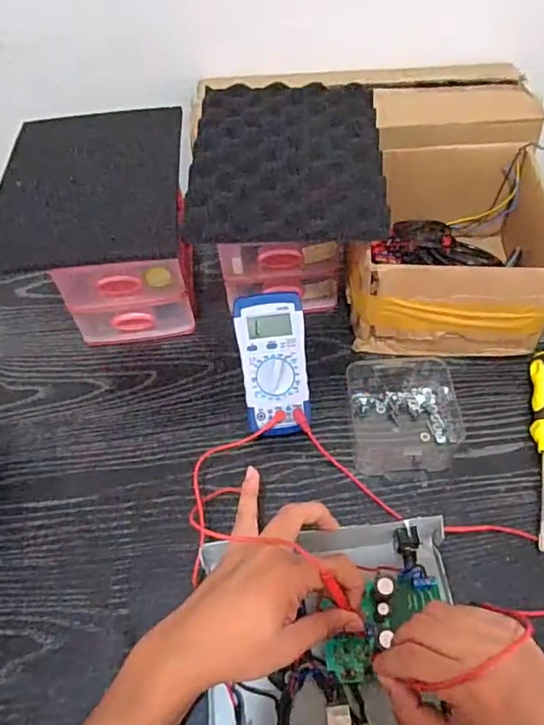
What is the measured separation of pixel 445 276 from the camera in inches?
20.62

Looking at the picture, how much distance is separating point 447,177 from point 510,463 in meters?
0.365

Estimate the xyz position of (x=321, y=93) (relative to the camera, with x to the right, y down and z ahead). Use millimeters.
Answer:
(57, -305, 631)

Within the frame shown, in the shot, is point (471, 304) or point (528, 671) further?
point (471, 304)

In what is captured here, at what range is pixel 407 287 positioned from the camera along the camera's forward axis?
0.535 metres

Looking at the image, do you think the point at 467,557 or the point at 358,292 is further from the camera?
the point at 358,292

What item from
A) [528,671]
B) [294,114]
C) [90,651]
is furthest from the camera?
[294,114]

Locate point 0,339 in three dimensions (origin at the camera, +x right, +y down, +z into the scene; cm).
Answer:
(-32.2, -2.7, 67.0)

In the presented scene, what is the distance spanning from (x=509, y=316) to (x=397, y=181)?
9.93 inches

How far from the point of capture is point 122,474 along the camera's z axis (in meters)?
0.559

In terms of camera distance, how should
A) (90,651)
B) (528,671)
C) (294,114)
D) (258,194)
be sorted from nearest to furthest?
(528,671) < (90,651) < (258,194) < (294,114)

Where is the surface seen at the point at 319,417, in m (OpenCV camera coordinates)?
(0.051, 0.059, 0.590)

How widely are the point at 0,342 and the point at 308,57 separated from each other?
113.2cm

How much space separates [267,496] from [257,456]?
41 millimetres

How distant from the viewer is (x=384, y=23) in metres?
1.345

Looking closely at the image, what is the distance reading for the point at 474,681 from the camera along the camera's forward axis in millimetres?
317

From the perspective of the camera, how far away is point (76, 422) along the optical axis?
600 millimetres

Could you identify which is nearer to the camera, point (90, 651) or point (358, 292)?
point (90, 651)

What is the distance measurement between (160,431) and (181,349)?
108 mm

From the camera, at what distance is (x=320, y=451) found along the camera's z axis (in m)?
0.549

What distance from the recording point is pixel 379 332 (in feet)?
1.944

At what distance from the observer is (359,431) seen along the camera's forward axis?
56.5 cm

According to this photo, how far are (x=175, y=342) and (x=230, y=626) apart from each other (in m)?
0.365
